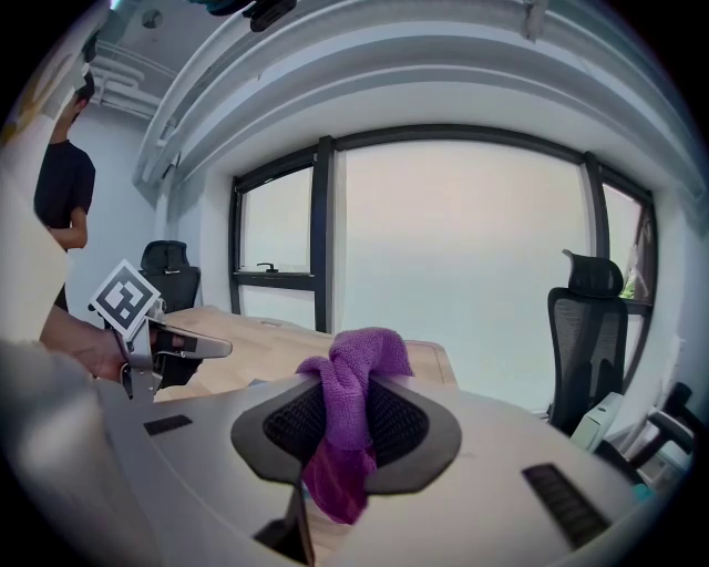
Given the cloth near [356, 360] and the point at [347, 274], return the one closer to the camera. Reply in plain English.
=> Between the cloth near [356, 360] and the point at [347, 274], the one more in the foreground is the cloth near [356, 360].
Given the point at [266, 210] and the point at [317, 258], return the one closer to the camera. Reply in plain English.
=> Between the point at [266, 210] and the point at [317, 258], the one more in the foreground is the point at [317, 258].
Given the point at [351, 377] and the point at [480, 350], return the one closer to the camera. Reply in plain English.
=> Between the point at [351, 377] and the point at [480, 350], the one more in the foreground is the point at [351, 377].
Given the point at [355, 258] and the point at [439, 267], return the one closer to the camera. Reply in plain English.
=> Between the point at [355, 258] and the point at [439, 267], the one more in the foreground is the point at [439, 267].
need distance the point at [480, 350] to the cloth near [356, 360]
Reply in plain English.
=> The 3D distance between the point at [480, 350] and the cloth near [356, 360] comes to 39.0 inches.
